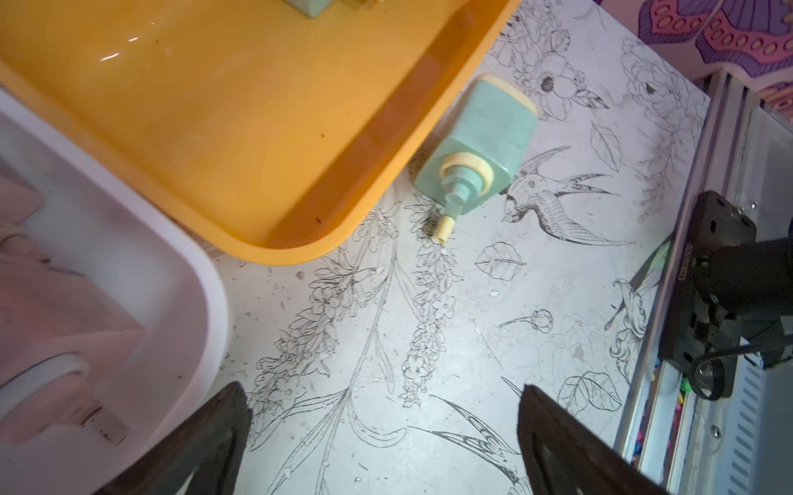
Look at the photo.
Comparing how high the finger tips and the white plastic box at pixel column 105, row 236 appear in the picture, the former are lower.
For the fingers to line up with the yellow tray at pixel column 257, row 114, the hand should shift 10.2 cm to the left.
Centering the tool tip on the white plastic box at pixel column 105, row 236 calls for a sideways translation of 18.6 cm to the left.
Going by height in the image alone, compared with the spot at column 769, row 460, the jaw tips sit higher.
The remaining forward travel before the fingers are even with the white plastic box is 10.6 cm.
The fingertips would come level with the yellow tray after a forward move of 18.3 cm.
